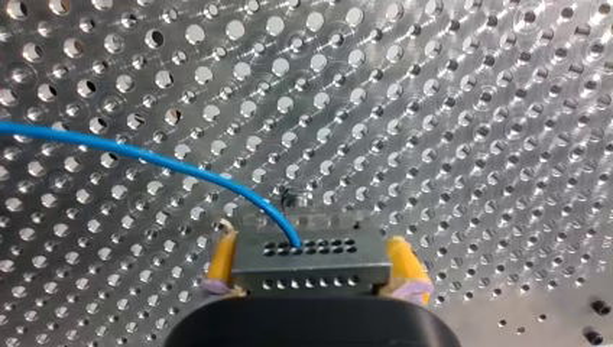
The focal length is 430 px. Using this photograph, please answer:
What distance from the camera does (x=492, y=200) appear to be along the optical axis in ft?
0.90

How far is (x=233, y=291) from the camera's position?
0.355 feet

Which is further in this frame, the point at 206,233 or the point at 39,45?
the point at 206,233

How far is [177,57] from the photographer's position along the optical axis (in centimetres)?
22.2

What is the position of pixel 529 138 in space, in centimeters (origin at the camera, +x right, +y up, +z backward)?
(13.0, 2.8, -25.7)

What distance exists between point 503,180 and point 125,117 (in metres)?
0.22

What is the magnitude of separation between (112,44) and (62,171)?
0.08 m

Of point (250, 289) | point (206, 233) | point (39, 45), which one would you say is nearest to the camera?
point (250, 289)

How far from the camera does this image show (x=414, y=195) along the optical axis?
0.878 ft

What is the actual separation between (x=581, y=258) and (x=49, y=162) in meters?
0.34

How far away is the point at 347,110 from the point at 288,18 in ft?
0.19

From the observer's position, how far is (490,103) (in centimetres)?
24.5

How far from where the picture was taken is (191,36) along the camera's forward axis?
0.714 ft

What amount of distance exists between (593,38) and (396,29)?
0.11m

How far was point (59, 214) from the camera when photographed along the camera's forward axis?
25.5 cm

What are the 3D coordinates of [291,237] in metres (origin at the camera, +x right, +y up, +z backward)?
(-0.004, -0.014, -0.113)

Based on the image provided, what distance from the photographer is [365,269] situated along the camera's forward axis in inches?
4.22

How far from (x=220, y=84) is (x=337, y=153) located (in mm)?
76

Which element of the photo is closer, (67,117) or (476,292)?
(67,117)

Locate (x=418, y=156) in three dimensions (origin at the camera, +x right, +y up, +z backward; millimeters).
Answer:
(65, 17, -256)

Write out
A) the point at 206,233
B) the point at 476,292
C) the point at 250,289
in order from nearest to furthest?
the point at 250,289 < the point at 206,233 < the point at 476,292

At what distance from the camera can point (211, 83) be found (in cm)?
22.9
